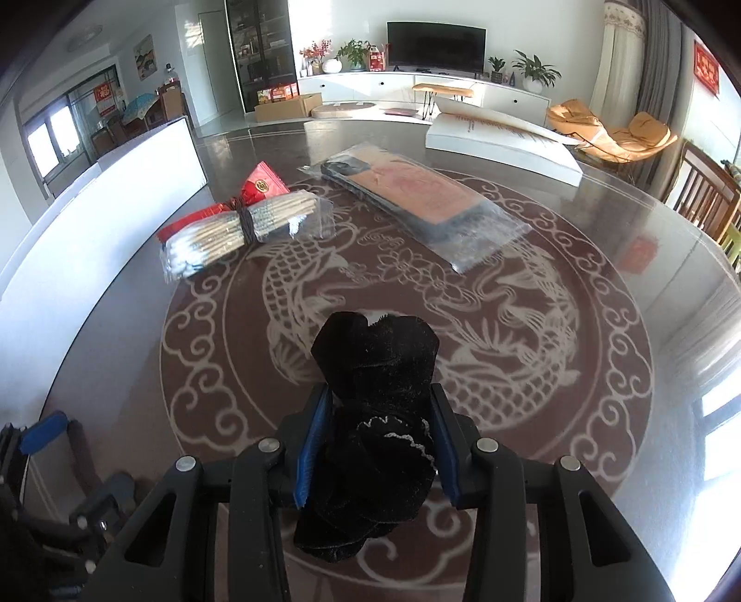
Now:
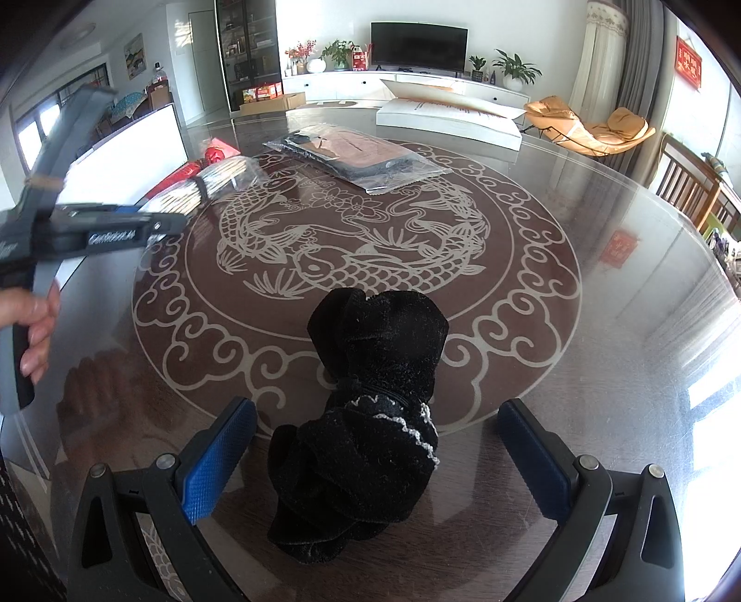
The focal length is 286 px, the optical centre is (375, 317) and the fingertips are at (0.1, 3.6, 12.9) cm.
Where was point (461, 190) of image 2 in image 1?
[543, 254]
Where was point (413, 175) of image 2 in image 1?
[494, 235]
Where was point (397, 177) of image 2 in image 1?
[479, 239]
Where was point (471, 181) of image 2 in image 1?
[548, 240]
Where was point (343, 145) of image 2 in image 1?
[405, 185]
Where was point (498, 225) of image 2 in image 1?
[584, 307]
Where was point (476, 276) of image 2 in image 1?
[573, 385]
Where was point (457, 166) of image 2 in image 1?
[530, 215]
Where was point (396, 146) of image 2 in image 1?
[461, 186]
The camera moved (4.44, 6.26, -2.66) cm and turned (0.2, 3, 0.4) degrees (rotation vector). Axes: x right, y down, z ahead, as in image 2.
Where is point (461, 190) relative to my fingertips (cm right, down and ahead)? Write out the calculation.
Match in image 1: (543, 254)
Lens distortion: too large to triangulate
Depth ≈ 22.4 cm
Right of the camera ≈ 7.5 cm
Down from the camera ≈ -11.2 cm
From the fingertips = (right, down, depth) − fingertips = (7.5, -11.2, 22.4) − (0.1, 3.6, 12.9) = (7.4, -14.8, 9.5) cm
Between the fingers? no
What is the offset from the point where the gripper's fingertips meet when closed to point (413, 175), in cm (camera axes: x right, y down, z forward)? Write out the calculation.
Match in image 1: (494, 235)
Lens distortion: too large to triangulate
Depth ≈ 22.2 cm
Right of the camera ≈ 3.3 cm
Down from the camera ≈ -12.3 cm
From the fingertips = (right, down, depth) − fingertips = (3.3, -12.3, 22.2) − (0.1, 3.6, 12.9) = (3.2, -15.9, 9.3) cm
Between the fingers? no
